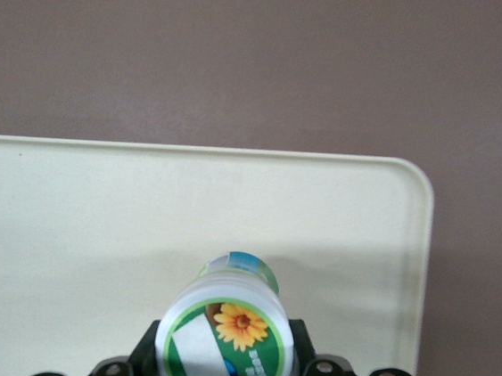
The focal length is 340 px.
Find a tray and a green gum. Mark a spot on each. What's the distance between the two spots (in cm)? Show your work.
Tray: pixel (96, 231), depth ~ 28.8 cm
Green gum: pixel (226, 345), depth ~ 12.8 cm
Difference in the image plane ~ 12.6 cm
Depth difference = 28.8 - 12.8 = 16.0 cm
Total distance = sqrt(difference in the image plane**2 + depth difference**2) = sqrt(12.6**2 + 16.0**2) = 20.4 cm
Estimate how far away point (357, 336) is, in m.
0.286
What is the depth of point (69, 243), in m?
0.289
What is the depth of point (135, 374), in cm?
11.0
